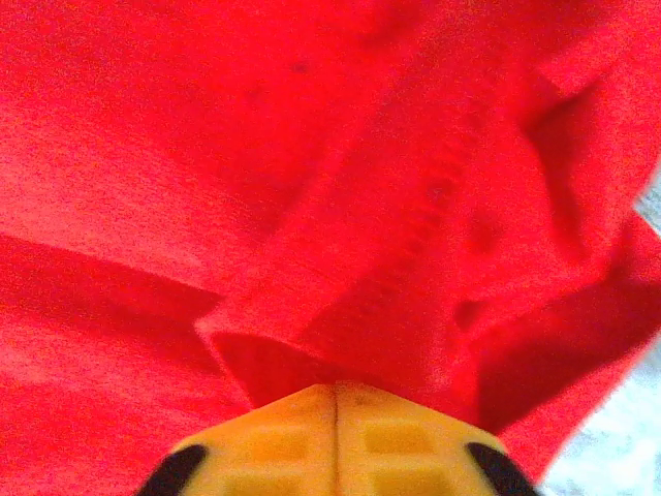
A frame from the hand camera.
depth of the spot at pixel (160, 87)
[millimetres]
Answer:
79
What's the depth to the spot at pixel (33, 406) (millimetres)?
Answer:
93
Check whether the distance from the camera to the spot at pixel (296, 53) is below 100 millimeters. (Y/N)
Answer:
Y
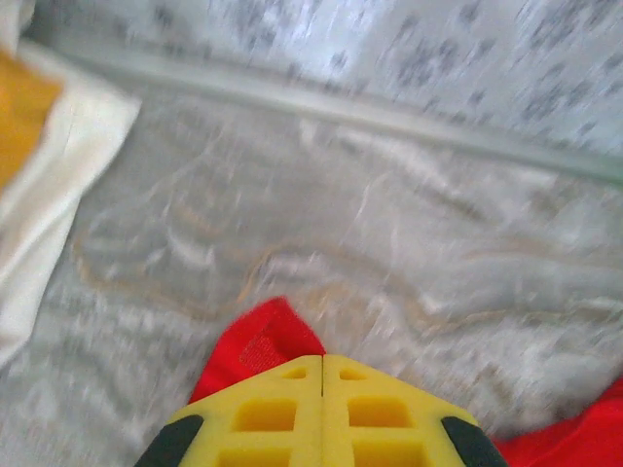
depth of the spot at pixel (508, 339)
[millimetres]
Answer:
271
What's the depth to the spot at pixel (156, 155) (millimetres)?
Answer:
228
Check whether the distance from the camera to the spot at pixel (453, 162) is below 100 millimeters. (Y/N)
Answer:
N
